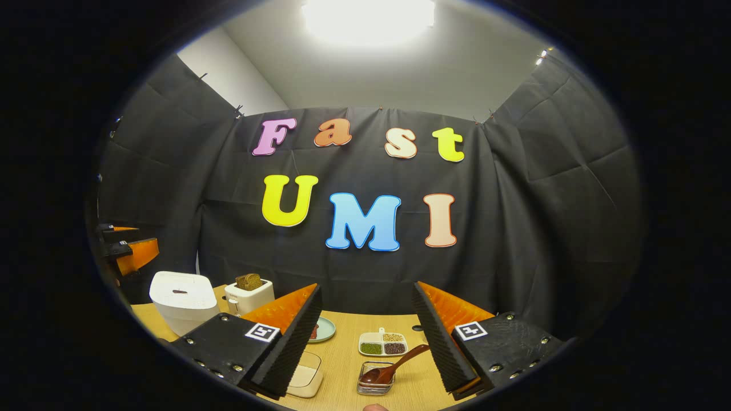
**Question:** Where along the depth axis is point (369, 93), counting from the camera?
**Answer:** 201.9 centimeters.

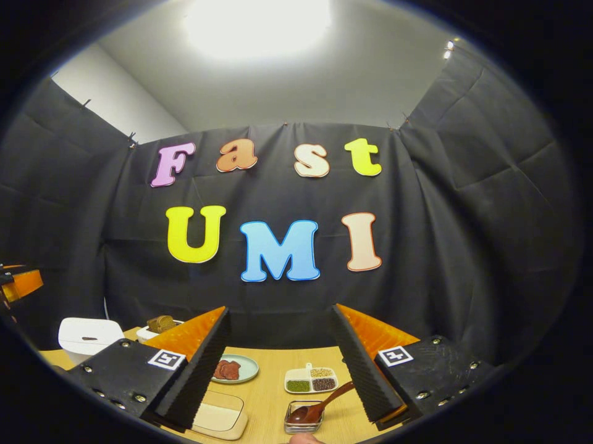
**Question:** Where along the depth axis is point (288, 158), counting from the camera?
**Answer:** 103.8 centimeters.

